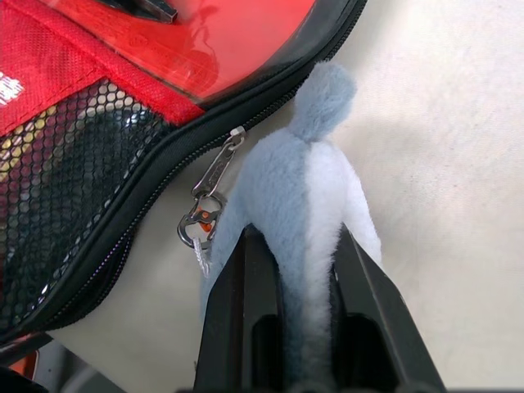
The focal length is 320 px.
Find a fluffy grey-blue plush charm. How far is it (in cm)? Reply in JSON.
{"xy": [304, 196], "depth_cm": 6.9}
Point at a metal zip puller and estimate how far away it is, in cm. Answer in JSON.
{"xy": [216, 173], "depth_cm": 11.8}
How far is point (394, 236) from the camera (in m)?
0.113
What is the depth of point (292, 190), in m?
0.070
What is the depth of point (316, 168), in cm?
7.3
